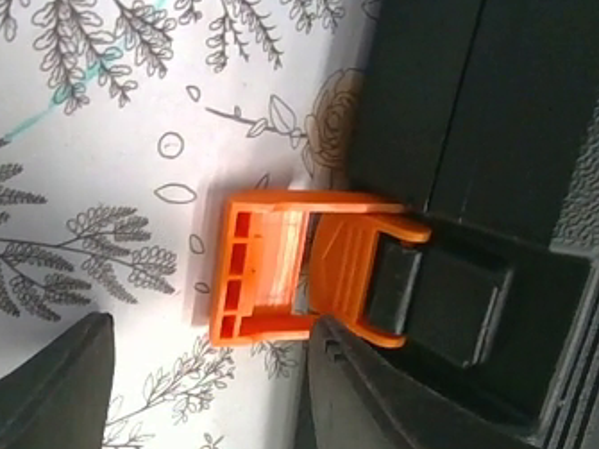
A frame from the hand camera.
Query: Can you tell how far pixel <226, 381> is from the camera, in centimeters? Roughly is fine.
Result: Estimated at 18cm.
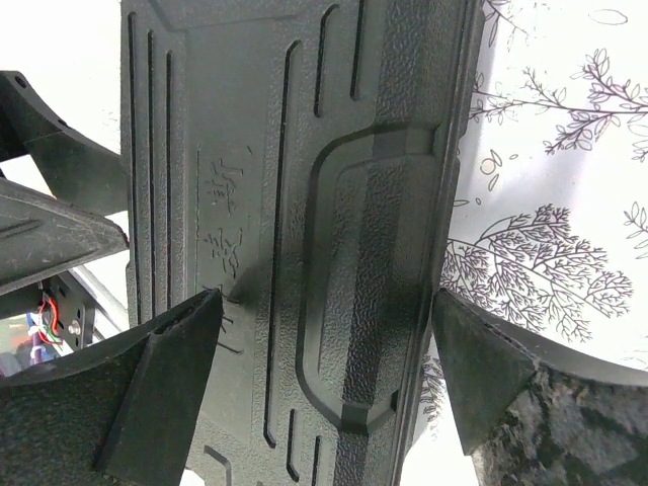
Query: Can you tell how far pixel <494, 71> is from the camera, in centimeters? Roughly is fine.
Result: Estimated at 15cm.
